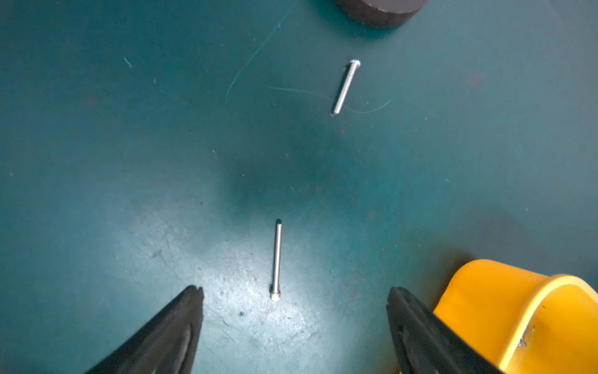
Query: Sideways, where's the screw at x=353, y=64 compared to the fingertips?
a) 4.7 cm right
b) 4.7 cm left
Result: a
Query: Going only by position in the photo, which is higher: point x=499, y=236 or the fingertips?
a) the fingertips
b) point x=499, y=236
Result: b
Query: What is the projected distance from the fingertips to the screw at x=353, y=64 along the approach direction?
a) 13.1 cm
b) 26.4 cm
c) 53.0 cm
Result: a
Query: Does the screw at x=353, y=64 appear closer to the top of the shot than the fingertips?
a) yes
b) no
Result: a
